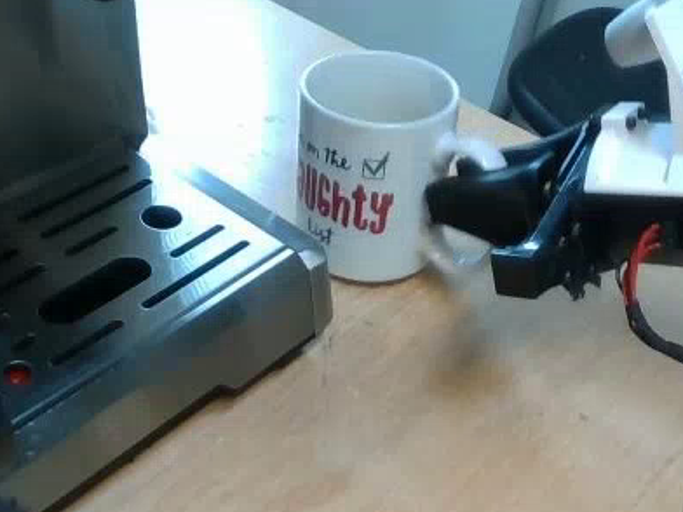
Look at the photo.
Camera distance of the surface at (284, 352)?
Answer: 513 mm
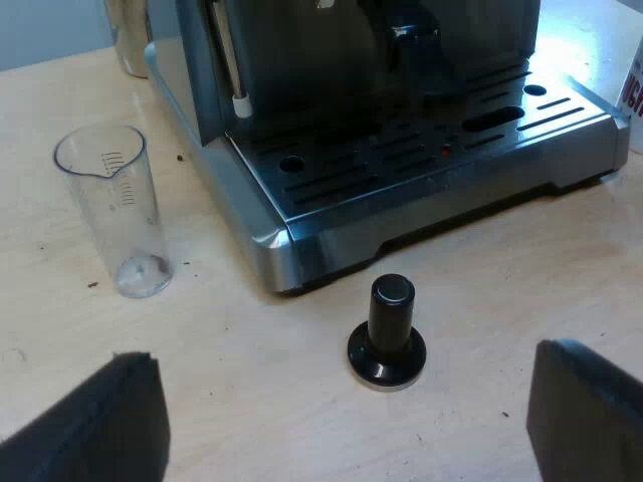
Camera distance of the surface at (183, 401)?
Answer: 369 mm
